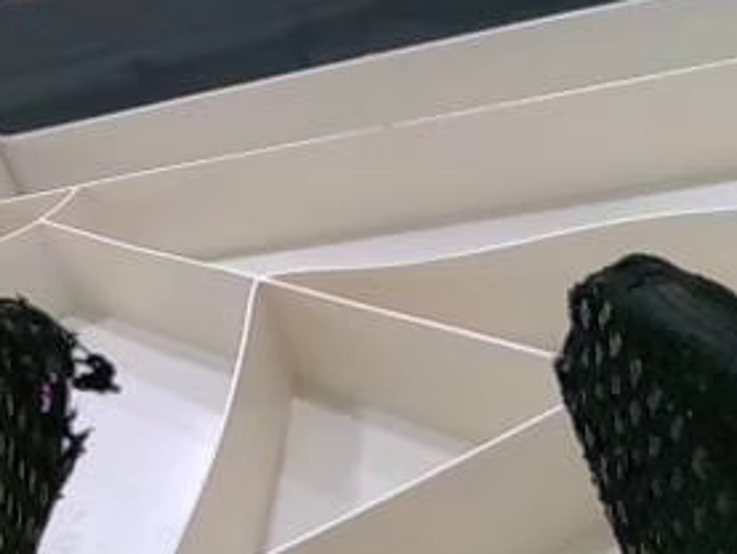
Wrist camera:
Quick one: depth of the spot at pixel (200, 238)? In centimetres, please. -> 32.0 centimetres
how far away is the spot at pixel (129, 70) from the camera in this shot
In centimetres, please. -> 50.9 centimetres
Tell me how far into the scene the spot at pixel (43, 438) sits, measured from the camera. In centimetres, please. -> 9.4 centimetres
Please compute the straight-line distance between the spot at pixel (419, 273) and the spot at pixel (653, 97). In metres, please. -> 0.084 metres
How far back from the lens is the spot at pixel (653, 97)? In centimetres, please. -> 28.4 centimetres
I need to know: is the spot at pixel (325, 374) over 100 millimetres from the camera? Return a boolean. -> true
